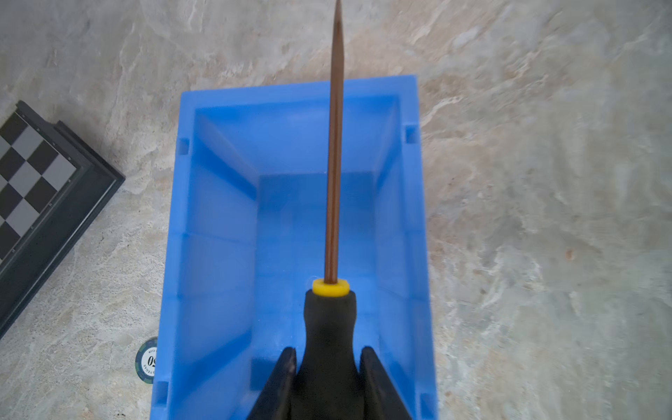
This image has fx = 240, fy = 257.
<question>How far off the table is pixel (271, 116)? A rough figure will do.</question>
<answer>About 10 cm</answer>
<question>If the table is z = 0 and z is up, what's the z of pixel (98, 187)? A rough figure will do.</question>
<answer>About 2 cm</answer>
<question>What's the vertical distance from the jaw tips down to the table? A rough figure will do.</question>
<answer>About 14 cm</answer>
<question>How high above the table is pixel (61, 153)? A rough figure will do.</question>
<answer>About 4 cm</answer>
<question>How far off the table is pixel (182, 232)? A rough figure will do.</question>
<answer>About 11 cm</answer>
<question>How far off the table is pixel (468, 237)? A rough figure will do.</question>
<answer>About 0 cm</answer>
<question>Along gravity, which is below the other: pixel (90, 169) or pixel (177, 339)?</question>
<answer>Pixel (90, 169)</answer>
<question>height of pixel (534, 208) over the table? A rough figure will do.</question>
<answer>About 0 cm</answer>
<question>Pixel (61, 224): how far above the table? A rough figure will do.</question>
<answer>About 2 cm</answer>
